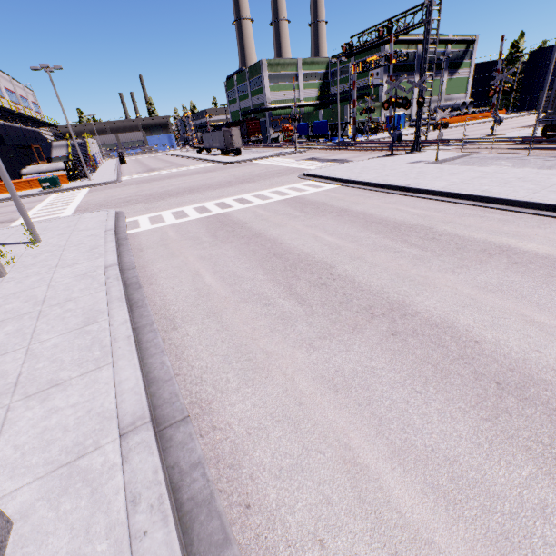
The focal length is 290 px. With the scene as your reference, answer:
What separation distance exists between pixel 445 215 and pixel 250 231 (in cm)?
645

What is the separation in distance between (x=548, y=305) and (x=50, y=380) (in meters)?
7.86

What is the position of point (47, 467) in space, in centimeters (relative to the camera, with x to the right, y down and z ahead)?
(-238, 196, 305)

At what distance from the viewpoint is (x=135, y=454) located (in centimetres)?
303

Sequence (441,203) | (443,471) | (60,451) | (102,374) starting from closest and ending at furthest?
(443,471)
(60,451)
(102,374)
(441,203)

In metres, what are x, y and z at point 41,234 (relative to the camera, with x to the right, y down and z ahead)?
(-9.71, -1.78, 11.97)

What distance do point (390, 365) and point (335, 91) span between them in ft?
242

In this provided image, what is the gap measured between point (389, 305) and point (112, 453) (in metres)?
4.60

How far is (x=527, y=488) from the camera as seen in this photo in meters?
2.63

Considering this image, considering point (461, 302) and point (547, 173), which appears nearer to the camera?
point (461, 302)

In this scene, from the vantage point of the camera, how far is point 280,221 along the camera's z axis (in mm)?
10831

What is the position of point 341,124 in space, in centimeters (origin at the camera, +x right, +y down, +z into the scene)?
(1143, -2771, 5209)

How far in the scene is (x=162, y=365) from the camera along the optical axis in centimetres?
450

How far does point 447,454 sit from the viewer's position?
117 inches

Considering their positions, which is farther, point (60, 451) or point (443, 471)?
point (60, 451)

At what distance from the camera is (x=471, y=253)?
6.82 metres

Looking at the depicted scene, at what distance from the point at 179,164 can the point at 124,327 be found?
1567 inches

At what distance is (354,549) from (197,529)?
53.1 inches

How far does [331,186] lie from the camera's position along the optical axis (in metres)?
15.5

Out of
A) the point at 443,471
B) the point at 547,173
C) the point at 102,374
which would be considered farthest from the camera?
the point at 547,173

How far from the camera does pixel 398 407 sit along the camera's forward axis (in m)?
3.49

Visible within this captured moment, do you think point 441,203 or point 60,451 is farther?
point 441,203

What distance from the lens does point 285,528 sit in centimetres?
258
